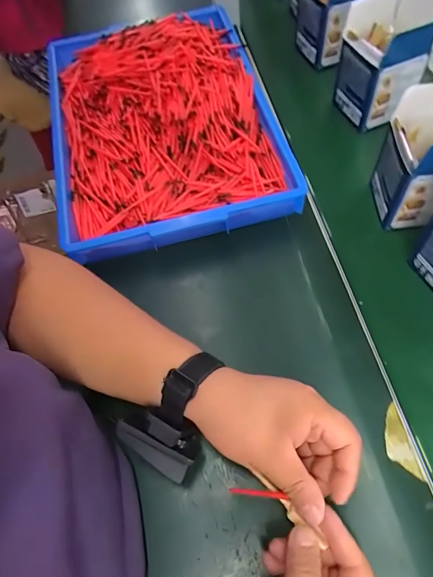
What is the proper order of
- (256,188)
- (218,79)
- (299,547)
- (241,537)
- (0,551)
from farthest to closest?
(218,79) → (256,188) → (241,537) → (299,547) → (0,551)

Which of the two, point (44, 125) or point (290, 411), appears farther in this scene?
point (44, 125)

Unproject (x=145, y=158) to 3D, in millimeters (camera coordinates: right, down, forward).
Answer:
(-92, -169, 518)

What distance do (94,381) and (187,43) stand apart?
0.51m

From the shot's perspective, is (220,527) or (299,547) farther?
(220,527)

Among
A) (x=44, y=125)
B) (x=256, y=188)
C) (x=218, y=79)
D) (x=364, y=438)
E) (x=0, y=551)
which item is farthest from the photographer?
(x=44, y=125)

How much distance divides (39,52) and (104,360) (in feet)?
3.02

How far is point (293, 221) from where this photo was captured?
0.48 m

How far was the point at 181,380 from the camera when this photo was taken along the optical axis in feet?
0.94

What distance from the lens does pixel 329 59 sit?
0.62 m

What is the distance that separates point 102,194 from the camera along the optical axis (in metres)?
0.48

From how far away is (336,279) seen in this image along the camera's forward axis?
0.47m

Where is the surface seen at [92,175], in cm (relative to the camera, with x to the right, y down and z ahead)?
(-15.7, -14.3, 50.6)

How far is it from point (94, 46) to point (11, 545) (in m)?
0.65

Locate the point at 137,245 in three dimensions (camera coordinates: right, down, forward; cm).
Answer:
(-9.3, -5.0, 46.1)

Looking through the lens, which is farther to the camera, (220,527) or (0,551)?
(220,527)

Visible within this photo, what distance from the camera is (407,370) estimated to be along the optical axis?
21.24 inches

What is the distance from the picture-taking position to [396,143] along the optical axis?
40.6cm

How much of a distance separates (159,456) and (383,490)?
0.20m

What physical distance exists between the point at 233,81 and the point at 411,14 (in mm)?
247

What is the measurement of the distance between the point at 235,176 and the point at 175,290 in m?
0.16

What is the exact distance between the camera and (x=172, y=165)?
0.51 meters

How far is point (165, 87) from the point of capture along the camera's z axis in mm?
539
